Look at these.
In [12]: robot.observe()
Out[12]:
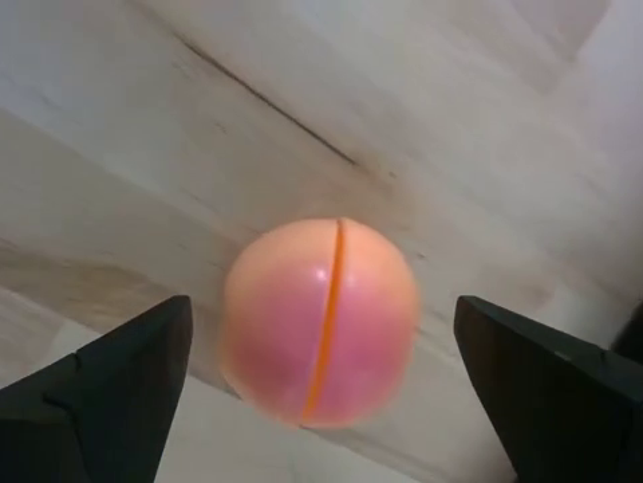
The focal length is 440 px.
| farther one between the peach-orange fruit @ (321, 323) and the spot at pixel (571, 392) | The peach-orange fruit @ (321, 323). |
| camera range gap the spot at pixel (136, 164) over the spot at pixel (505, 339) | 1.2 in. |
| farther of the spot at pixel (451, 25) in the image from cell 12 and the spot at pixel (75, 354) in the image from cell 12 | The spot at pixel (451, 25) in the image from cell 12. |
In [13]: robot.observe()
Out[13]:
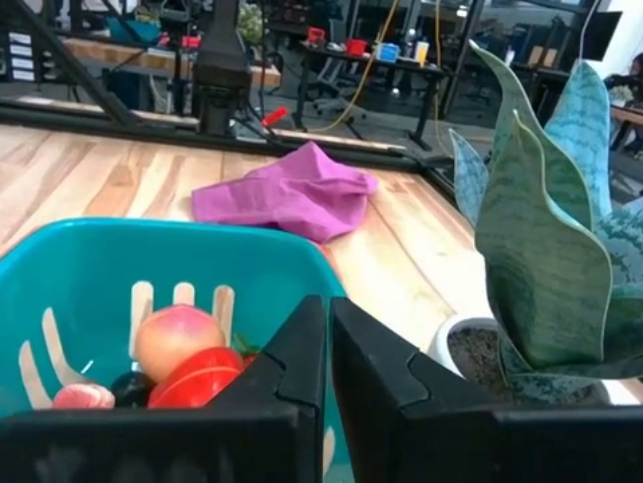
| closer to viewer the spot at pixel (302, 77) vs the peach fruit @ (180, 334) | The peach fruit @ (180, 334). |
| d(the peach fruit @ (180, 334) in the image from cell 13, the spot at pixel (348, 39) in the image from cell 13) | 157.9 in. |
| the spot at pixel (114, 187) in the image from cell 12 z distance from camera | 4.7 in. |
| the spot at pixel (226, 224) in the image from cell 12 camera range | 5.1 in. |
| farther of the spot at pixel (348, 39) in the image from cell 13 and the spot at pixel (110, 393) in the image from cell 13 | The spot at pixel (348, 39) in the image from cell 13. |
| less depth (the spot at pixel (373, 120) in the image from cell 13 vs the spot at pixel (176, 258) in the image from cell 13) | The spot at pixel (176, 258) in the image from cell 13. |
